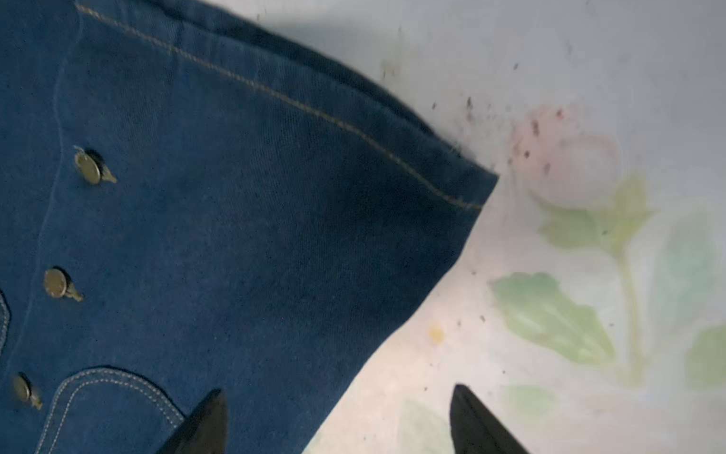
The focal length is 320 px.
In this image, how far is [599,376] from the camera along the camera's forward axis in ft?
0.501

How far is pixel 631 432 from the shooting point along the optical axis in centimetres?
15.4

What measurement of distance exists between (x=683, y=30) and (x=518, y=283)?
0.356 ft

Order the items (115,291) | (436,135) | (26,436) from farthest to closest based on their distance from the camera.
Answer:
(26,436) > (115,291) > (436,135)

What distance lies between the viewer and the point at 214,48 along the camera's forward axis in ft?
0.490

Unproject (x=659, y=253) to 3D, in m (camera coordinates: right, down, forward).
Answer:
(0.118, 0.009, 0.144)

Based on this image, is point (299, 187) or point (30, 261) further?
point (30, 261)

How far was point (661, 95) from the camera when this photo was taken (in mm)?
137

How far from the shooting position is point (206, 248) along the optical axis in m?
0.159

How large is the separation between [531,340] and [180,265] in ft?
0.573

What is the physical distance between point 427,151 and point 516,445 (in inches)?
4.12

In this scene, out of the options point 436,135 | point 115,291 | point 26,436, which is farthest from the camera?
point 26,436

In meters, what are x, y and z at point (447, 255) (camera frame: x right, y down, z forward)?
(0.038, 0.012, 0.154)

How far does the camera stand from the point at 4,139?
0.171 metres

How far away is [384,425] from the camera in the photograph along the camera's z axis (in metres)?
0.170

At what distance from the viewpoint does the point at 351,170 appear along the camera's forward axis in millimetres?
151

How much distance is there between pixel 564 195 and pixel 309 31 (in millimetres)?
134

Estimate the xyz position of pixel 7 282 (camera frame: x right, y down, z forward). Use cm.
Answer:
(-23.0, 3.4, 18.3)

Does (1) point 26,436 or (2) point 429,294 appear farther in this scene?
(1) point 26,436

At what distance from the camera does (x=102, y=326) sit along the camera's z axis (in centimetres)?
17.3

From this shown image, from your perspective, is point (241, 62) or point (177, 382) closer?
point (241, 62)

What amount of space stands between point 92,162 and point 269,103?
0.109m

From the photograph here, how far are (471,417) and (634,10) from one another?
0.153 meters
